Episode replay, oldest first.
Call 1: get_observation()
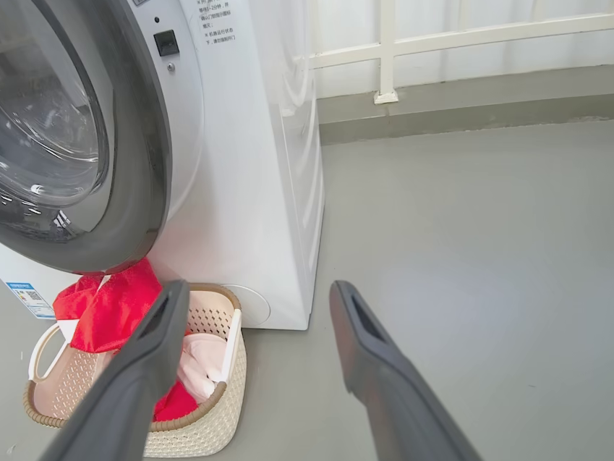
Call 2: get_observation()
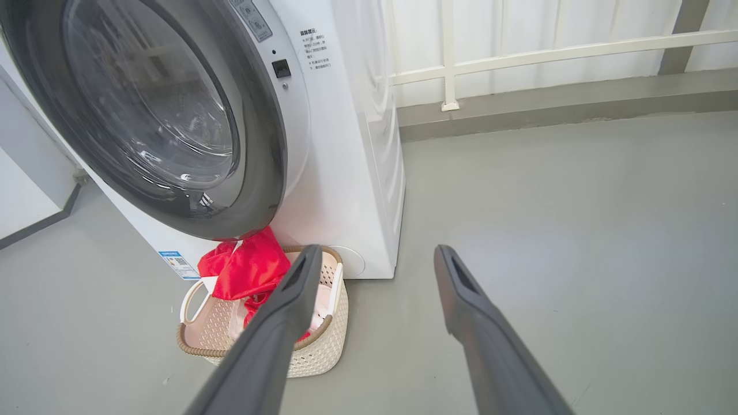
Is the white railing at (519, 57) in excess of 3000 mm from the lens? No
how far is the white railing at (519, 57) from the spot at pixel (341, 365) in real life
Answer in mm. 1331 mm
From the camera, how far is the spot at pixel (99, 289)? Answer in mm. 918 mm
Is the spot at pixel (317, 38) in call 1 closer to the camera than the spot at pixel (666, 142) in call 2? No
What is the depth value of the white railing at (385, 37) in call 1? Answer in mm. 1236 mm
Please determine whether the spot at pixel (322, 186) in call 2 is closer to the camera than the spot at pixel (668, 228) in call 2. Yes
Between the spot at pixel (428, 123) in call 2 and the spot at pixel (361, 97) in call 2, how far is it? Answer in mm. 847 mm
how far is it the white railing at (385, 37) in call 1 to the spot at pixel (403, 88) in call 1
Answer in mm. 209 mm
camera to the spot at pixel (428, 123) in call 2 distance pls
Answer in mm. 1214 mm
